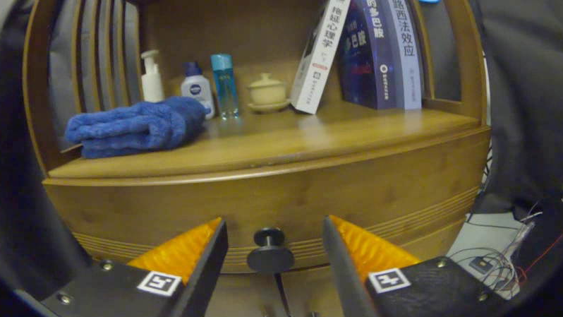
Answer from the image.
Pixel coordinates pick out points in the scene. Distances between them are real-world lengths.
### How much is the distance from the spot at pixel (x=150, y=188) to the spot at pixel (x=235, y=114)? Tell me briefly.
Estimated: 29 cm.

### Estimate depth: the spot at pixel (x=271, y=66). Tell me briefly.
48 cm or so.

### Between the spot at pixel (x=271, y=66) and the spot at pixel (x=189, y=73), how far is it? Tell me briefly.
Around 18 cm, point to point.

### Tell me how far it is between the spot at pixel (x=201, y=279) and the spot at pixel (x=193, y=67). Answer in a sentence.
That's roughly 44 cm.

### When you look at this photo, can you tell me which of the two, the spot at pixel (x=201, y=279) or the spot at pixel (x=461, y=190), is positioned farther away from the camera that took it? Answer in a sentence.
The spot at pixel (x=461, y=190) sits farther back.

